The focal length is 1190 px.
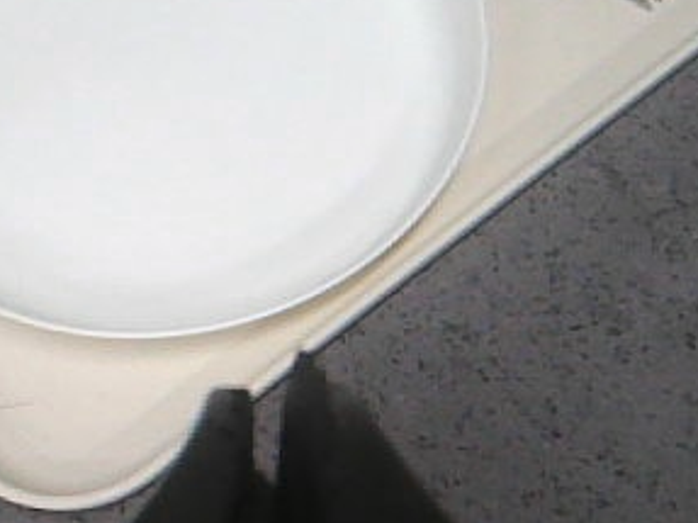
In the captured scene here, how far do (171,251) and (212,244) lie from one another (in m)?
0.011

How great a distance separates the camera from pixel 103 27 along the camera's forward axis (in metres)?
0.354

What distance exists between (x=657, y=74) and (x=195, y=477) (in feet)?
0.885

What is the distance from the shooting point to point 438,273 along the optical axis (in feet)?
1.060

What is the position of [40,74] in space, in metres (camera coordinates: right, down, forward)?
(-0.091, -0.055, 0.346)

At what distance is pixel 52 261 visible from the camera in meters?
0.319

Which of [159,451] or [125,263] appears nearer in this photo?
[159,451]

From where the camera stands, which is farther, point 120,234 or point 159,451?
point 120,234

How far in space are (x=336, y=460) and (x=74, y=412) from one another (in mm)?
215

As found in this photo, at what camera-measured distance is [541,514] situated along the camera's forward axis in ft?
0.967

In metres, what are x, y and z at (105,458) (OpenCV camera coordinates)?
(-0.061, 0.049, 0.297)

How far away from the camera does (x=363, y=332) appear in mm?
315

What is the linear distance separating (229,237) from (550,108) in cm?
10.0

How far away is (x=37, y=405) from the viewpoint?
0.303 metres

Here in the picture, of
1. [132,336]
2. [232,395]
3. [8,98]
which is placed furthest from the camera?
[8,98]

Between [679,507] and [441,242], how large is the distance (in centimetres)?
8.7

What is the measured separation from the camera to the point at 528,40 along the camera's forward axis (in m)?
0.356

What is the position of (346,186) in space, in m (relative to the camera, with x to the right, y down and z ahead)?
(-0.001, -0.021, 0.329)

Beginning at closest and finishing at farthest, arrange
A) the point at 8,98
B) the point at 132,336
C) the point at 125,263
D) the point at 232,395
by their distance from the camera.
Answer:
the point at 232,395 → the point at 132,336 → the point at 125,263 → the point at 8,98

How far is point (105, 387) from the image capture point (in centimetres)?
30.5

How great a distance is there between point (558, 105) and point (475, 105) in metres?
0.033

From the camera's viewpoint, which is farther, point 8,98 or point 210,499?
point 8,98

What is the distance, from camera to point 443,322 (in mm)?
317
